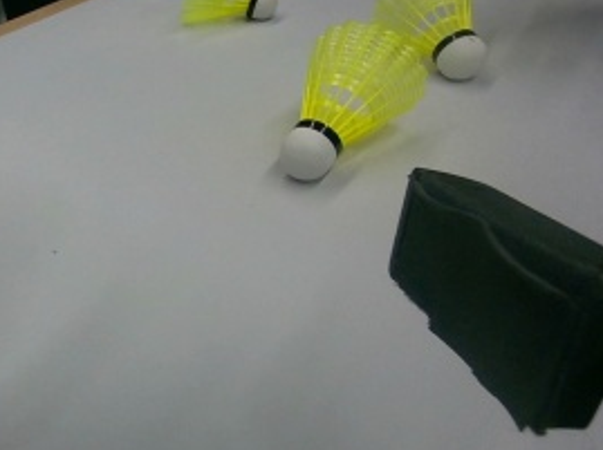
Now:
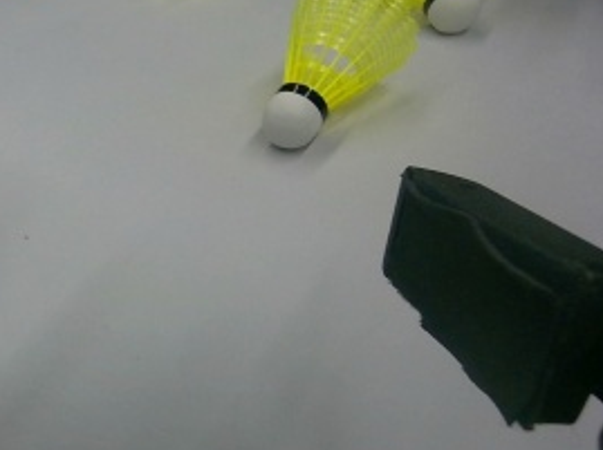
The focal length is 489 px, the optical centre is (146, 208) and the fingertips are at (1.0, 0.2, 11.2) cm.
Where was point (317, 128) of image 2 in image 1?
[331, 162]
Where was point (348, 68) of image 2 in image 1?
[361, 108]
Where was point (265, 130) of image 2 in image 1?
[282, 163]
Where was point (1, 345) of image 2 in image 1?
[29, 351]
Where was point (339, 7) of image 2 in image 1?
[354, 52]
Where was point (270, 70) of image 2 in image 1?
[287, 107]
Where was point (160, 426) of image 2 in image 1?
[172, 430]
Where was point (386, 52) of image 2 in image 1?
[397, 95]
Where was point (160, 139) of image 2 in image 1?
[181, 167]
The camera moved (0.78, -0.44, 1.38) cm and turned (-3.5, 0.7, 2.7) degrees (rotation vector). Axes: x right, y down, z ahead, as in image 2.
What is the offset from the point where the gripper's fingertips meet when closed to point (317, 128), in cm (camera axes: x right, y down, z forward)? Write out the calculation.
Same point in image 1: (331, 162)
Lens distortion: small
Without the rotation = (331, 162) rotated by (3.5, -0.7, -2.7) degrees = (323, 123)
Disparity in x = 323 − 317 = 6 px, too small to triangulate
Estimated depth ≈ 22.6 cm
Right of the camera = (x − centre x) × depth / focal length = (317 − 146) × 22.6 / 489 = 7.9 cm
Down from the camera = (y − centre y) × depth / focal length = (128 − 208) × 22.6 / 489 = -3.7 cm
From the fingertips = (right, down, depth) − fingertips = (7.9, -3.7, 22.6) − (1.0, 0.2, 11.2) = (6.9, -3.9, 11.4) cm
Between the fingers? no
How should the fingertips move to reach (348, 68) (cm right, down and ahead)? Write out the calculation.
Same point in image 1: (361, 108)
Lens distortion: small
Without the rotation = (361, 108) rotated by (3.5, -0.7, -2.7) degrees = (351, 67)
Disparity in x = 351 − 348 = 3 px, too small to triangulate
Estimated depth ≈ 22.6 cm
Right of the camera = (x − centre x) × depth / focal length = (348 − 146) × 22.6 / 489 = 9.3 cm
Down from the camera = (y − centre y) × depth / focal length = (68 − 208) × 22.6 / 489 = -6.5 cm
From the fingertips = (right, down, depth) − fingertips = (9.3, -6.5, 22.6) − (1.0, 0.2, 11.2) = (8.3, -6.7, 11.4) cm
Between the fingers? no
